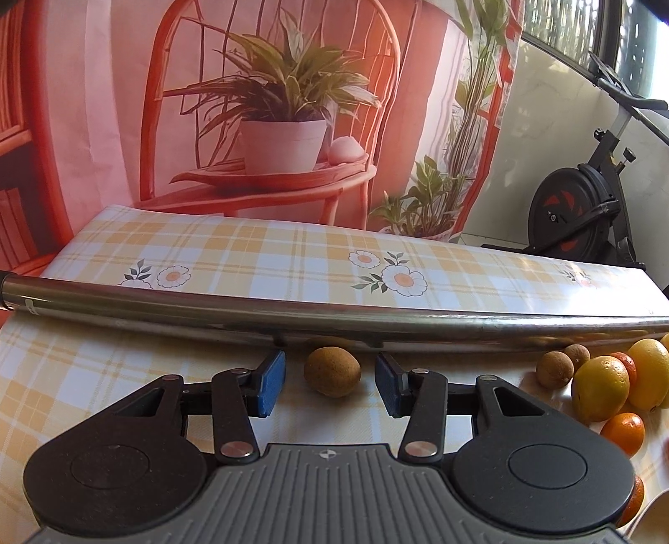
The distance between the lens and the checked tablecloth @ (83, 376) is 0.136 meters.
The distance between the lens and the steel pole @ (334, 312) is 0.170 meters.
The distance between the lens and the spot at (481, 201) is 1.262 meters.
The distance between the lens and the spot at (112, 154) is 0.284 meters.
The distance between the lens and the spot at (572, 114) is 0.943 meters.
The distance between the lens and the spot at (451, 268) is 0.274 meters.
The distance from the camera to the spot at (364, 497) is 0.047 meters.
